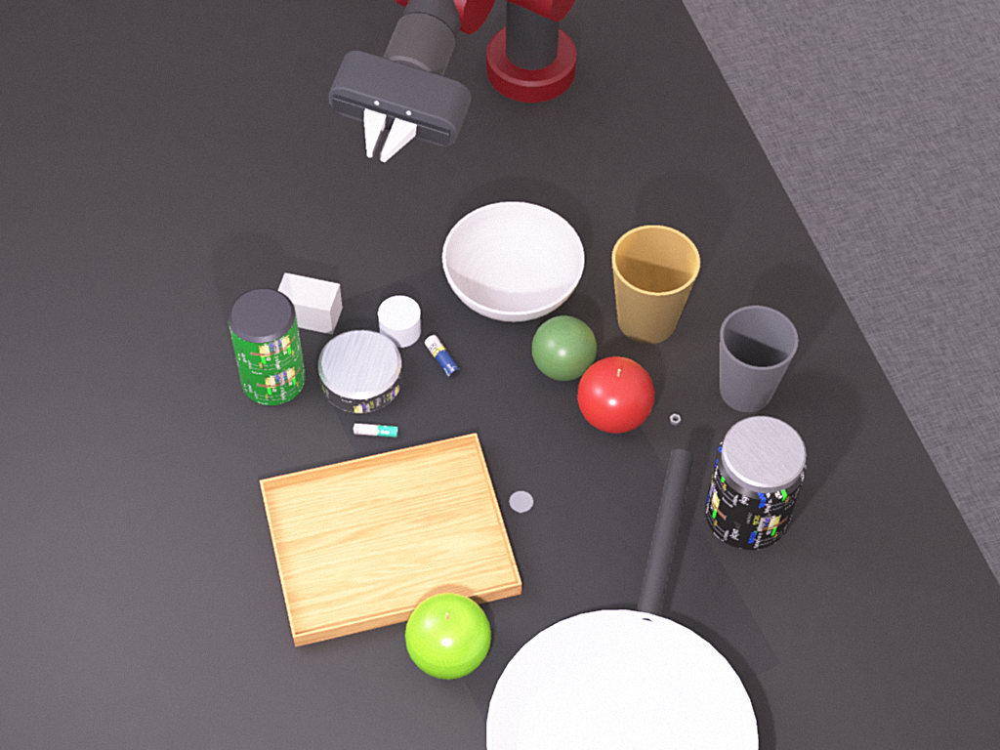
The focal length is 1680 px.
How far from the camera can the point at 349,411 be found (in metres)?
1.72

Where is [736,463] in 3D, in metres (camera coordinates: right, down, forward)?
(0.218, 0.082, 1.548)

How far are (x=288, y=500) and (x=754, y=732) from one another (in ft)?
1.66

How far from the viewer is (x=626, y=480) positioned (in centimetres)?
168.1

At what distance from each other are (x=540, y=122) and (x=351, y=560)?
1.968 feet

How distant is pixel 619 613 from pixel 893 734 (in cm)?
27.2

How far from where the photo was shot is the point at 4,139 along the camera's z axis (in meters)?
1.92

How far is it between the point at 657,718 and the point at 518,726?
0.13 metres

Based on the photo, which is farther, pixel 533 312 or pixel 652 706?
pixel 533 312

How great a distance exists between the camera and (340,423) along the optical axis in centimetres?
171.4

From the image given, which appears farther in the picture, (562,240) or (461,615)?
(562,240)

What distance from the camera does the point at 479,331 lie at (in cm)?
177.9

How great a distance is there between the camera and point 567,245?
5.910 feet

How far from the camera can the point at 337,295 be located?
175.8 centimetres

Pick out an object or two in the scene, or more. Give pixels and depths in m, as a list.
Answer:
- ball (563,348): 1.694 m
- cup (654,271): 1.773 m

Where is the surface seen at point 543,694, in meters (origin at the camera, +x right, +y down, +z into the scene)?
(0.040, 0.295, 1.549)

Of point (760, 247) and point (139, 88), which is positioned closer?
point (760, 247)

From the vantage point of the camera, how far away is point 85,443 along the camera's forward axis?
1697mm
